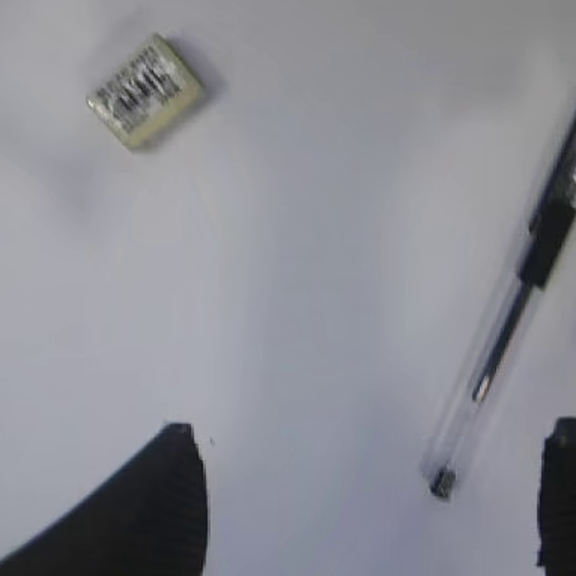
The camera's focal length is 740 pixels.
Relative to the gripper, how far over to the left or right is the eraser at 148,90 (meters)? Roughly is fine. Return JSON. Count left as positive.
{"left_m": 0.07}
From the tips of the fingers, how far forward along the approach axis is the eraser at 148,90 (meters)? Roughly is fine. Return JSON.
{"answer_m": 0.15}
